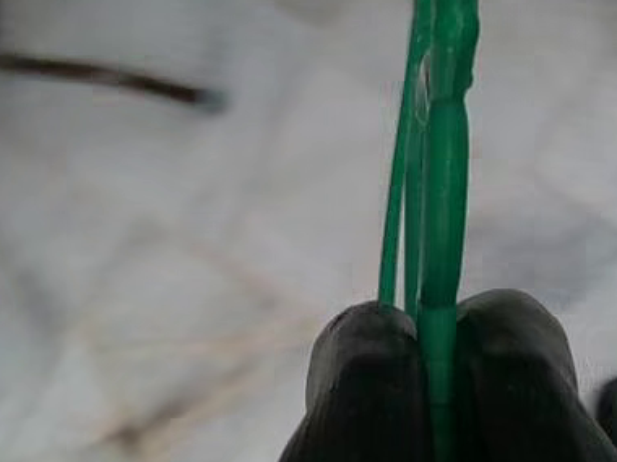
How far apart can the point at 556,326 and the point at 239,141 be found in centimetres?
73.4

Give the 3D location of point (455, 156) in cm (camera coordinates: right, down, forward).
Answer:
(1.8, -0.9, 8.0)

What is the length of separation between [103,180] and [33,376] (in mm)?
248

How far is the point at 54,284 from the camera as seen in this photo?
820mm

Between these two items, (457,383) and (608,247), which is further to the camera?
(608,247)

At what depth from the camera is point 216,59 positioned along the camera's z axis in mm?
847

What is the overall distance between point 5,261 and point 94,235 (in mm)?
122

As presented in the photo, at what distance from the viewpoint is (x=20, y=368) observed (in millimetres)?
810

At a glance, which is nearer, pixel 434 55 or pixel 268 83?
pixel 434 55

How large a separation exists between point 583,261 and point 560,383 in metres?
0.62

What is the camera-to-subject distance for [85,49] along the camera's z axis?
87.8cm

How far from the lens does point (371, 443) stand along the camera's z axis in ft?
0.20

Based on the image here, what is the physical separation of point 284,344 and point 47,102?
0.43 meters

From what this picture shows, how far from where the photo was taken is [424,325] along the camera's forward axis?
3.12 inches

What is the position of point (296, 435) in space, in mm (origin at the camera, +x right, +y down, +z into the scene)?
(-1, 22, 69)

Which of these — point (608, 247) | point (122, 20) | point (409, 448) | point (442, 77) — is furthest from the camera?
point (122, 20)

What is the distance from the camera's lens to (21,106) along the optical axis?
33.80 inches

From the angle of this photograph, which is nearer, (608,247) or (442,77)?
(442,77)

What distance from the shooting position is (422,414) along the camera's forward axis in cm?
6.6

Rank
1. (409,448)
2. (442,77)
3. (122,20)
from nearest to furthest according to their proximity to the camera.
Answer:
(409,448), (442,77), (122,20)

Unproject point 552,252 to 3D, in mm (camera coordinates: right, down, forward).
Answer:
(248, 21, 646)

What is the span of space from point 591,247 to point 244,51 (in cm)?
48.0

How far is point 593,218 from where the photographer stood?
0.66 m
